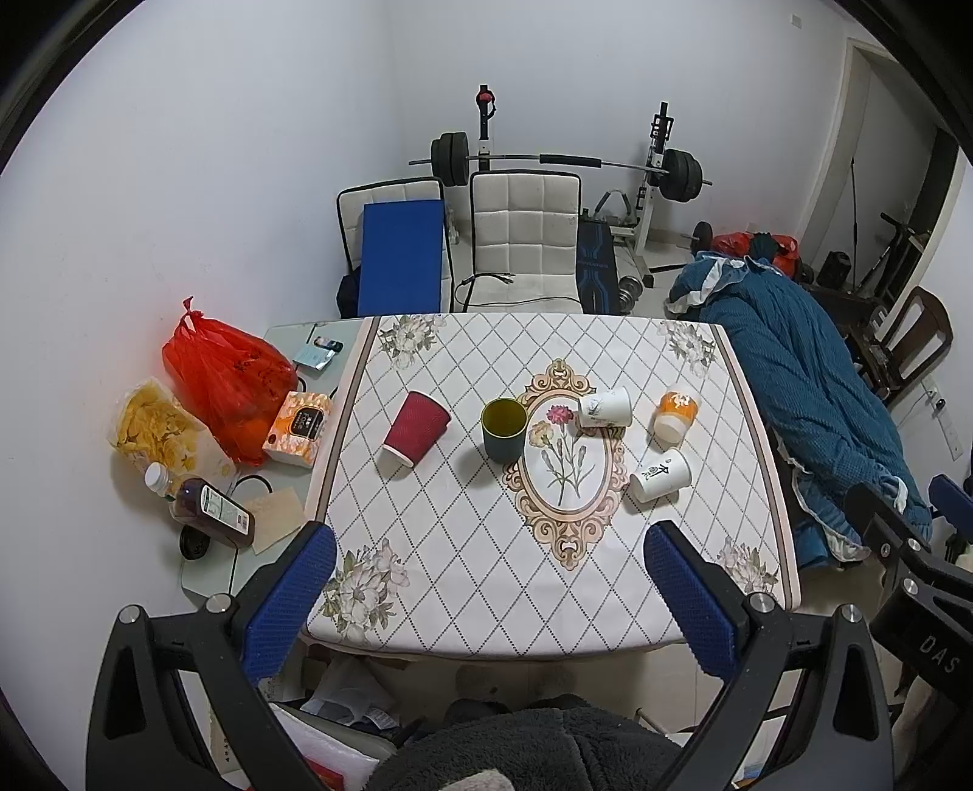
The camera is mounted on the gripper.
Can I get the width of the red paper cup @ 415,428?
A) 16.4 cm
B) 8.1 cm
B)
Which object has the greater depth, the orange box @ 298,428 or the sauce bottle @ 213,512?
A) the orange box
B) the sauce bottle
A)
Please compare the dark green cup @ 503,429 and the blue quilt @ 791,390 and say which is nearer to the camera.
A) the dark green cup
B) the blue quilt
A)
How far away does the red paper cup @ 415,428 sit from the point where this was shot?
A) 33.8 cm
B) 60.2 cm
B)
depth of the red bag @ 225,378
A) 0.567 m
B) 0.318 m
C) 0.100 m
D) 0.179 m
A)
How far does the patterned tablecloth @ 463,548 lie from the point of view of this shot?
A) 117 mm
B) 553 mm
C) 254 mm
B)
